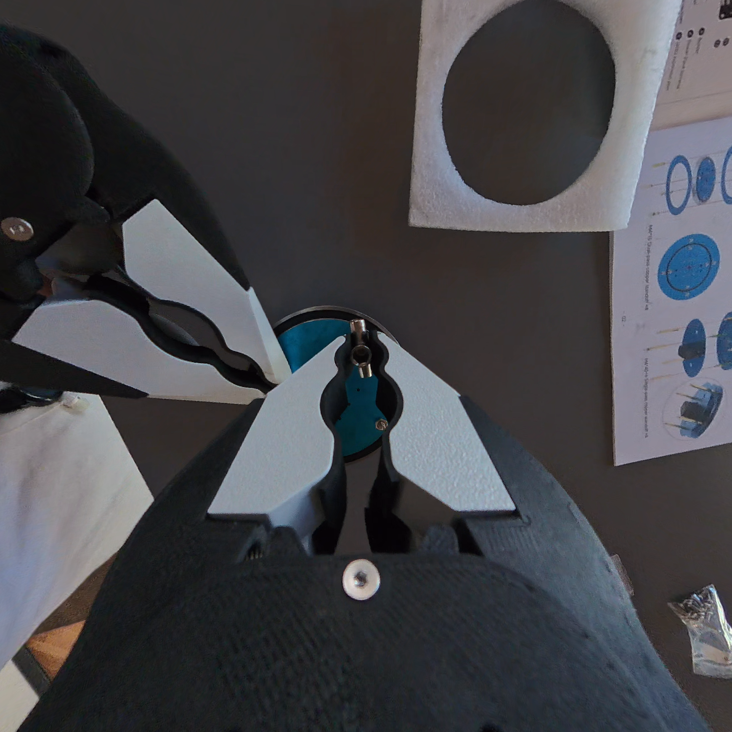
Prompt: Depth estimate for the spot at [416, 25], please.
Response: 16.0 cm, roughly.

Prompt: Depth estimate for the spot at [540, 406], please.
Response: 21.0 cm, roughly.

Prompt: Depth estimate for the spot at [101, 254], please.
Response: 11.2 cm, roughly.

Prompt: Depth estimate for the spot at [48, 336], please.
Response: 9.8 cm, roughly.

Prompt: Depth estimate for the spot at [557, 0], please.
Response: 16.0 cm, roughly.

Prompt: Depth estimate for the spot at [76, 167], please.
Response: 8.4 cm, roughly.

